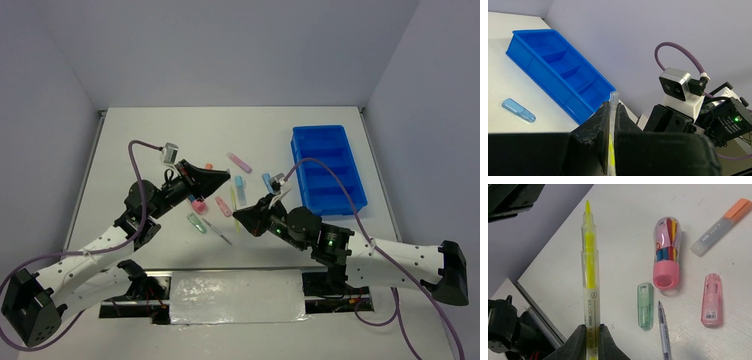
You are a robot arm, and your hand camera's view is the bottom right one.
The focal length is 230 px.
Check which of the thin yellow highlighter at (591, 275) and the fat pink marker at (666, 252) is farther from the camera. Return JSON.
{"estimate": "fat pink marker"}
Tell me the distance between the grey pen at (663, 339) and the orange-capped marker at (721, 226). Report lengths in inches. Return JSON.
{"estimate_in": 8.3}
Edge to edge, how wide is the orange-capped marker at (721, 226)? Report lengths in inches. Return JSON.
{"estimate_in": 0.9}
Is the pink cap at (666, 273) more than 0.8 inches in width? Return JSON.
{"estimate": true}
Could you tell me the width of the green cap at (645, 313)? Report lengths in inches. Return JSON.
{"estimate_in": 1.1}
